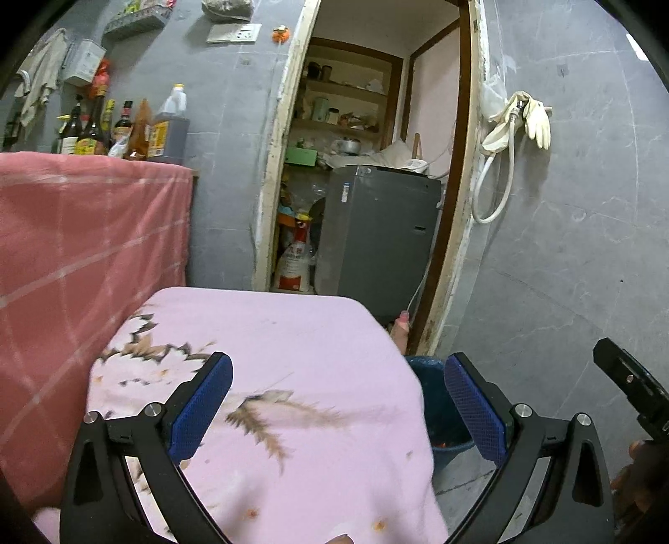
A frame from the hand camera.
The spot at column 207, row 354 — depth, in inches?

12.1

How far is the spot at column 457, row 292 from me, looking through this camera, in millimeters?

971

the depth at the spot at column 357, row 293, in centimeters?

131.6

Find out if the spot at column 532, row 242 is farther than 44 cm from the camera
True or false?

true

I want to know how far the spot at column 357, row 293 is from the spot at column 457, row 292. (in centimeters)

52.0

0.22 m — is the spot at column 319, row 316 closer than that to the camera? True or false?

false

